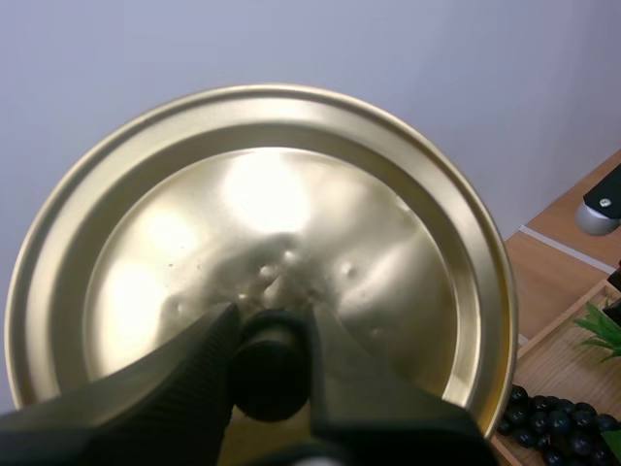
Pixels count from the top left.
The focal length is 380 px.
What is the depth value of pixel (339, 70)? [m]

0.360 meters.

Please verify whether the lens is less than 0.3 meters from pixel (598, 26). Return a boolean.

False

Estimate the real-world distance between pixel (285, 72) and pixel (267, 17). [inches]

About 1.8 inches, straight-line.

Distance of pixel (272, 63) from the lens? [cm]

Roughly 32.9 centimeters.

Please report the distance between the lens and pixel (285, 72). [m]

Roughly 0.337 meters.

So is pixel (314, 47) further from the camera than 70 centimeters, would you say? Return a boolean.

False

